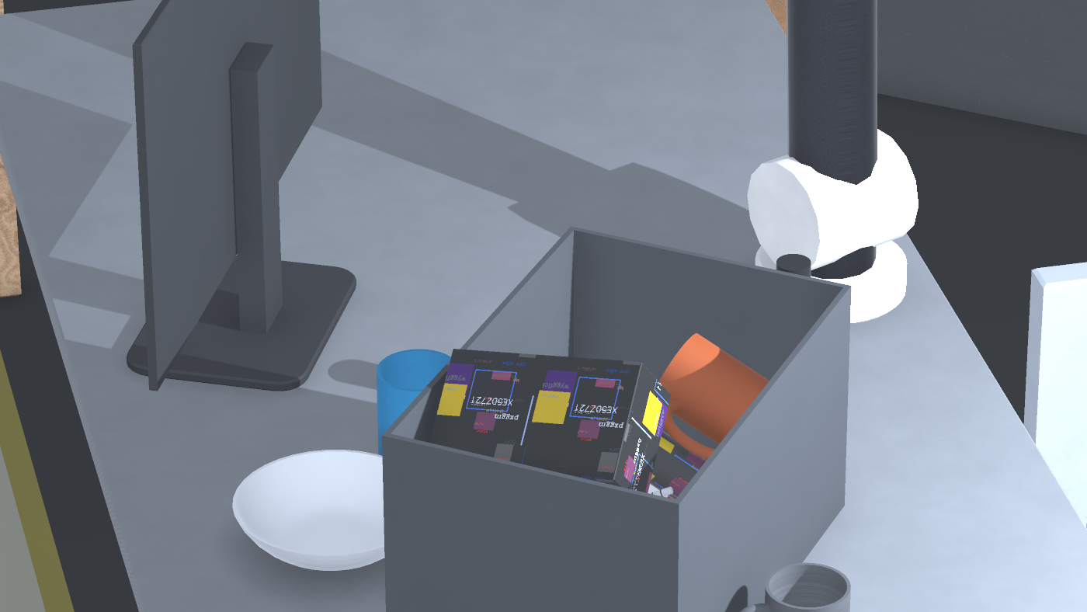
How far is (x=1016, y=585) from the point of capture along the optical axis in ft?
14.279

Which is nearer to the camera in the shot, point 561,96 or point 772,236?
point 772,236

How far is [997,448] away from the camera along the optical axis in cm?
454.4

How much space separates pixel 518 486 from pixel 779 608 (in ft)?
0.816

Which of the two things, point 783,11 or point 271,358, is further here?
point 783,11

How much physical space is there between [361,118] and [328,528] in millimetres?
765

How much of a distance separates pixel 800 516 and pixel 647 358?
0.219 meters

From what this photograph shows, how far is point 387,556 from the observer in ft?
13.783

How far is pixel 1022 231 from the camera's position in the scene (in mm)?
6591

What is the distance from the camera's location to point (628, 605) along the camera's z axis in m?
4.121

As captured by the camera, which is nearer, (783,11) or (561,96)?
(561,96)

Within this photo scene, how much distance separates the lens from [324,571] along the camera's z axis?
4.375m

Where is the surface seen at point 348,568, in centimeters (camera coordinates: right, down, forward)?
(-16.5, 22.2, 434.5)

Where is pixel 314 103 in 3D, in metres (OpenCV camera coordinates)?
(-0.218, -0.193, 4.893)

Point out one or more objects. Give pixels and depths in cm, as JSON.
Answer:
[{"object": "bowl", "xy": [316, 509], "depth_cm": 444.9}, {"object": "monitor", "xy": [222, 194], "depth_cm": 460.0}]

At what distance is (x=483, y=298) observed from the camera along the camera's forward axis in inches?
188.14

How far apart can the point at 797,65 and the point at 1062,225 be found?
200.4 centimetres

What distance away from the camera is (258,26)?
15.289ft
